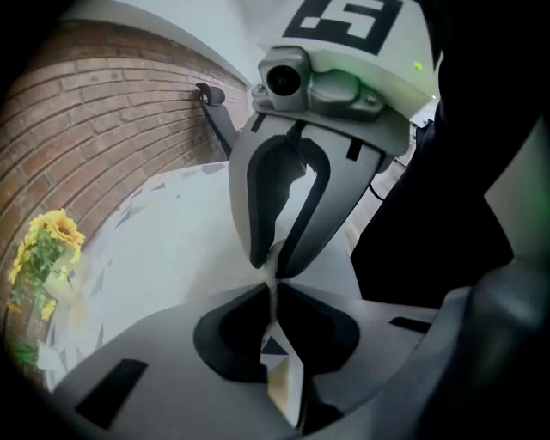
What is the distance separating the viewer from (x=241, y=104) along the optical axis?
5.210 ft

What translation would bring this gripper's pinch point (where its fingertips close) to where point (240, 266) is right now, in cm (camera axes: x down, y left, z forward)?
(-0.1, 4.4, 2.9)

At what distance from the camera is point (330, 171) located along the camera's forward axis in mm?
80

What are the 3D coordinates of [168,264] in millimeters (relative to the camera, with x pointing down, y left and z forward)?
(60, 140, 142)

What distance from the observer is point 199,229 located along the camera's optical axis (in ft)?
0.606

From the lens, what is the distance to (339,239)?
0.510 feet

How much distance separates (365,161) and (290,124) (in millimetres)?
64

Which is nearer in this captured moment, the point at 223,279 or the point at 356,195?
the point at 356,195

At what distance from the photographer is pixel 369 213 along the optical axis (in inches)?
47.58

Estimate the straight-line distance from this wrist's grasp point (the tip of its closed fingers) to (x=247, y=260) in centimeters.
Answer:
5.1

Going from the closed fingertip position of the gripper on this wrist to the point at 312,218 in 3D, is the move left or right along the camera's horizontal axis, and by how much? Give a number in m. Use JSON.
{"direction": "right", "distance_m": 0.020}

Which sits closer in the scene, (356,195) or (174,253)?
(356,195)

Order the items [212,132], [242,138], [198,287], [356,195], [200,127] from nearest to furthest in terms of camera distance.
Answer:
1. [356,195]
2. [242,138]
3. [198,287]
4. [200,127]
5. [212,132]

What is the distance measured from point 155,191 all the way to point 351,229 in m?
1.374

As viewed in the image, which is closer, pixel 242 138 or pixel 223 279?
pixel 242 138

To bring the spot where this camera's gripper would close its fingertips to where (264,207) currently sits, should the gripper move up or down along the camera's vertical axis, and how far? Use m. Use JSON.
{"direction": "up", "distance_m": 0.064}

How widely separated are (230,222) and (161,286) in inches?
5.11

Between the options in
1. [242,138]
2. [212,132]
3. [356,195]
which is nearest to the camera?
[356,195]

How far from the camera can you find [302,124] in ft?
0.291

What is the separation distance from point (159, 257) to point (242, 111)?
92.07 inches

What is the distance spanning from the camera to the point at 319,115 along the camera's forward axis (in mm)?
75

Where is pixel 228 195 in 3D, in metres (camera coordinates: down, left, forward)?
(-0.049, 0.086, 0.245)

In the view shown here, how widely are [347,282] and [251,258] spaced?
0.103 metres

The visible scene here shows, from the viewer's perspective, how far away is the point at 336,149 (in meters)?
0.077

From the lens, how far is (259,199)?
0.349ft

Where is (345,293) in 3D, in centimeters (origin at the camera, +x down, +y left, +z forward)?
(7.4, -7.4, 10.9)

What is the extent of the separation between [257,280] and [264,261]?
3.1 cm
